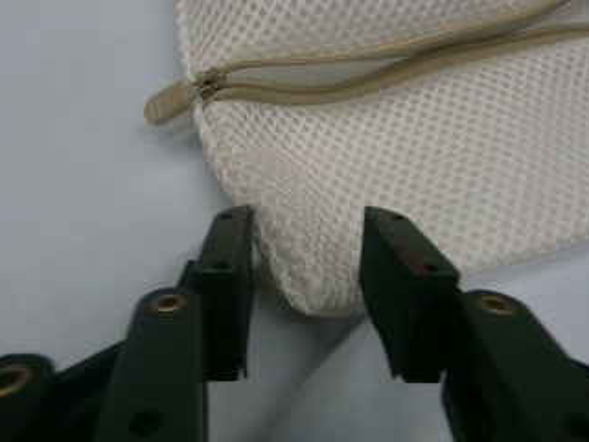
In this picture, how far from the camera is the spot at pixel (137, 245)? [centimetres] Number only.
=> 11.2
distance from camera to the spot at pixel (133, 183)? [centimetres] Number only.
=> 12.2
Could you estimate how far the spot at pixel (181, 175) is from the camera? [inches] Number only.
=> 4.5
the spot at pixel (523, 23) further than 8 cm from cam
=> yes
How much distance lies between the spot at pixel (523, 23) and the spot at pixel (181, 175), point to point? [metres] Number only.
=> 0.153
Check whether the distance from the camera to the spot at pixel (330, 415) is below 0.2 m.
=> yes
